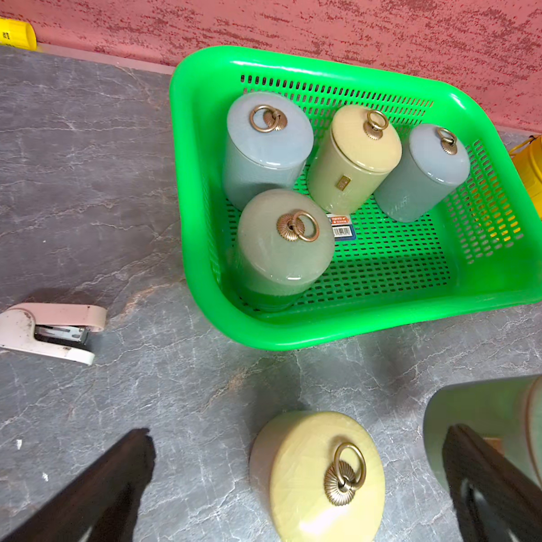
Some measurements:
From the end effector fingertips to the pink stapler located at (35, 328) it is 24 centimetres.
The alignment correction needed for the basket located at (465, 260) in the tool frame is 22 centimetres to the right and 8 centimetres down.
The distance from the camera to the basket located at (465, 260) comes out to 40 centimetres.
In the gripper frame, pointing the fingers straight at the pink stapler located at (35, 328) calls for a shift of 20 centimetres to the left and 5 centimetres down.
